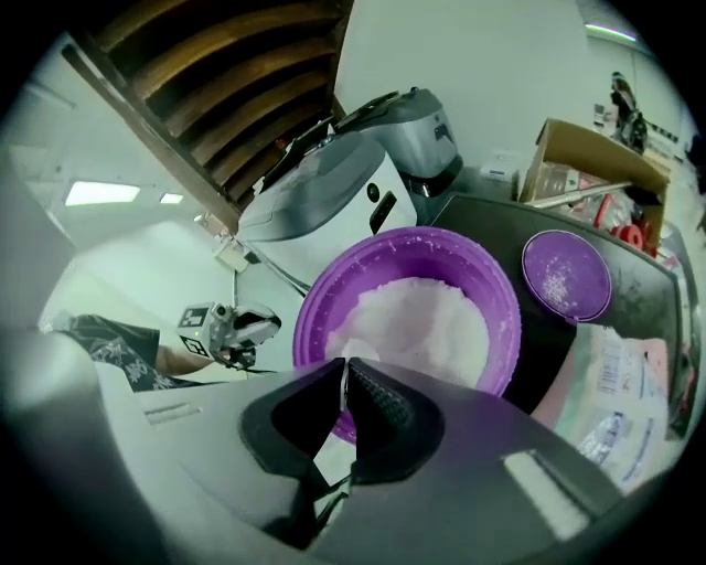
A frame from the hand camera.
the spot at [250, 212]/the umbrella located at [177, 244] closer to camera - Not visible.
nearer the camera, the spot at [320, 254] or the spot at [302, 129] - The spot at [320, 254].
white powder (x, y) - [425, 321]
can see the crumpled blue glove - 0.
